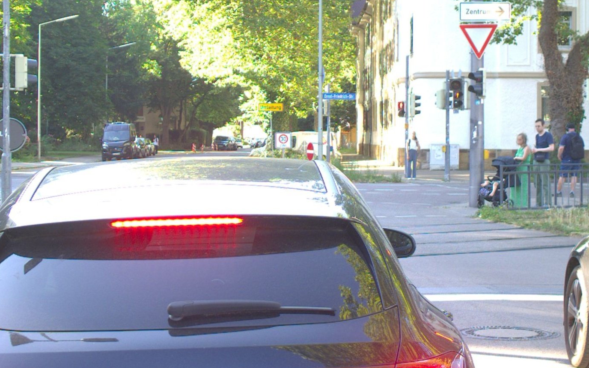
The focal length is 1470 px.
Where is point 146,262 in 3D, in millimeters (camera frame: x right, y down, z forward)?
(-408, 216, 4034)

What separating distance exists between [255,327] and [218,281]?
0.20 m

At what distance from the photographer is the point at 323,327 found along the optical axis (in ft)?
12.6

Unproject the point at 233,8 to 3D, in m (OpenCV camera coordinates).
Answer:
(-2.94, -8.47, 71.25)

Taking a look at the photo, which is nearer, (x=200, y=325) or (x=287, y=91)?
(x=200, y=325)

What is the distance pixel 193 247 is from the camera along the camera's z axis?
13.6 feet

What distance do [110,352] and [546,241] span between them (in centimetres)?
1864

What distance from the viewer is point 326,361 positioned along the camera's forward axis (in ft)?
12.3

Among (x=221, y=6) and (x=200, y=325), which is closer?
(x=200, y=325)

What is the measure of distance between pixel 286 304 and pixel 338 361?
0.22m

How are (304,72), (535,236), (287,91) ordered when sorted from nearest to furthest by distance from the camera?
(535,236) → (304,72) → (287,91)

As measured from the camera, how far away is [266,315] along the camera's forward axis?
151 inches

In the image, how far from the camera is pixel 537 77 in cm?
5840

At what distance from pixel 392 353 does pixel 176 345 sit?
0.58 metres

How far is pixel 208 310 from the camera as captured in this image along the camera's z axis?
3864 millimetres

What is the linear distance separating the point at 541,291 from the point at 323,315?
430 inches

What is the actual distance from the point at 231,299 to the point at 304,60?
202 ft

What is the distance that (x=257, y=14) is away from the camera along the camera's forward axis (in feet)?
216

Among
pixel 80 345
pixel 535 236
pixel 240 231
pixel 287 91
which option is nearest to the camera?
pixel 80 345

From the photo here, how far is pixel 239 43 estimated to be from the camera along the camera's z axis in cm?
7467

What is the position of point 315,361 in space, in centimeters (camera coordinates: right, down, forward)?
(5, 45, 374)

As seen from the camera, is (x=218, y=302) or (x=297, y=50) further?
(x=297, y=50)

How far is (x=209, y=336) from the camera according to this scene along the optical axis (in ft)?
12.2
